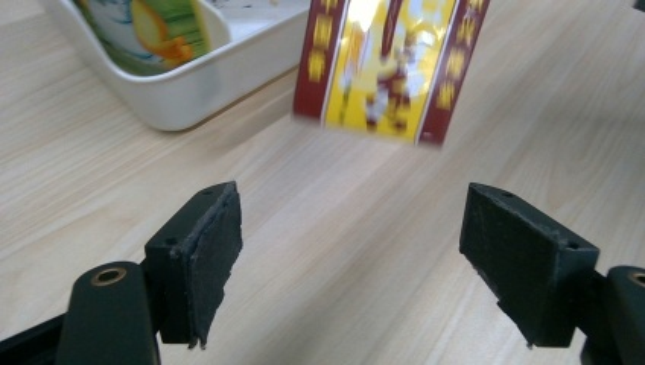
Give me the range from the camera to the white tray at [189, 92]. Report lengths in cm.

18.2 cm

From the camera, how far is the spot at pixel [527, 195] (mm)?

208 mm

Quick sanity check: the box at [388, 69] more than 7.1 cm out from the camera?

yes

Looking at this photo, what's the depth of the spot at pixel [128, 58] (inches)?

7.2 in

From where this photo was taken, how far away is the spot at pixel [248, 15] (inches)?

10.6 in

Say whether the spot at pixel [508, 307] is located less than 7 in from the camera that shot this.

yes

